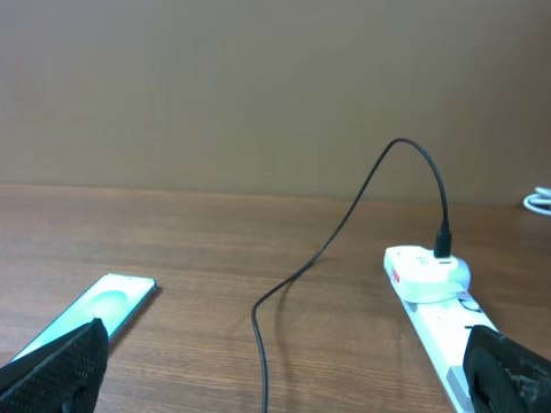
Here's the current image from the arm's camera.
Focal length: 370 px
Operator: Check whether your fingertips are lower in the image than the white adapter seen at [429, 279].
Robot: Yep
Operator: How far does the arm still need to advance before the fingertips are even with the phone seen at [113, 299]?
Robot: Roughly 234 mm
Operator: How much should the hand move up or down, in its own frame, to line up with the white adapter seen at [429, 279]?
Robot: 134 mm down
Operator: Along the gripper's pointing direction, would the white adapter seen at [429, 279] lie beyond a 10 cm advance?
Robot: Yep
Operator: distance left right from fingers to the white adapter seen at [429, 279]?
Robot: 131 mm to the right
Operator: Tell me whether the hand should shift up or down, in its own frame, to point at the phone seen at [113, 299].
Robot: Down
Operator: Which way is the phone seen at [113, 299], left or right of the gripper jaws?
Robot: Left
